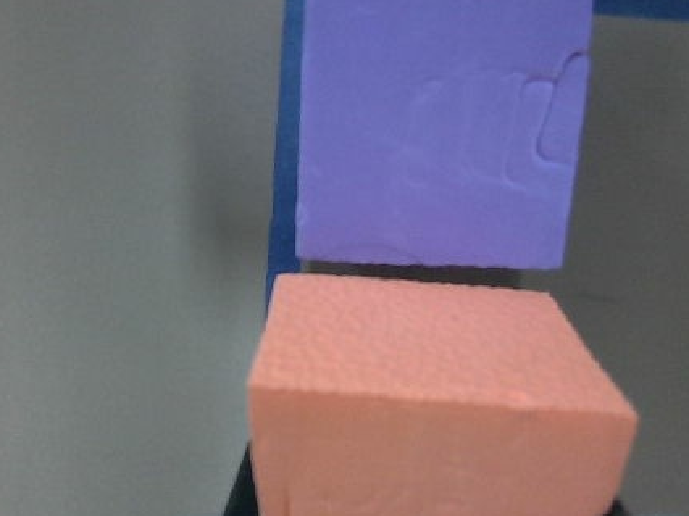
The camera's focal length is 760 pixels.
(1) What's the distance from my viewpoint to pixel (646, 432)? Measure in cm. Digits only.
Solution: 23.4
(2) Which is nearer to the camera, would you say: pixel (328, 255) or the orange block near (434, 470)?
Solution: orange block near (434, 470)
(3) Measured from the camera, is pixel (446, 352) farther than the purple block near (441, 113)?
Solution: No
(4) What is the depth value of pixel (142, 444)? Measure in cm. Digits only.
Solution: 23.8
